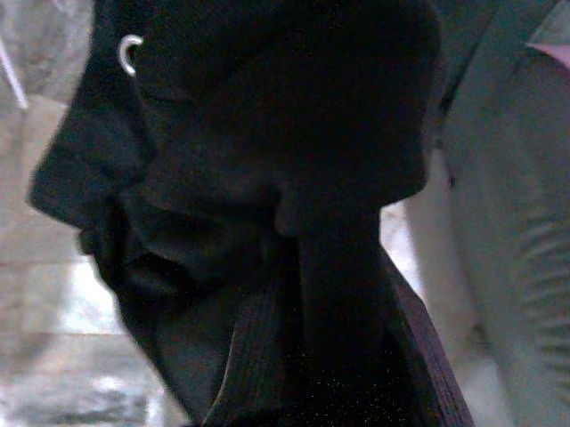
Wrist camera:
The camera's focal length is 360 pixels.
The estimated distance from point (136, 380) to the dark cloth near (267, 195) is 30.9 inches.
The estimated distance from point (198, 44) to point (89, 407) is 32.7 inches.
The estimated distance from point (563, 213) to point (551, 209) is 0.7 inches.
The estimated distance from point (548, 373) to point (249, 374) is 23.6 inches.
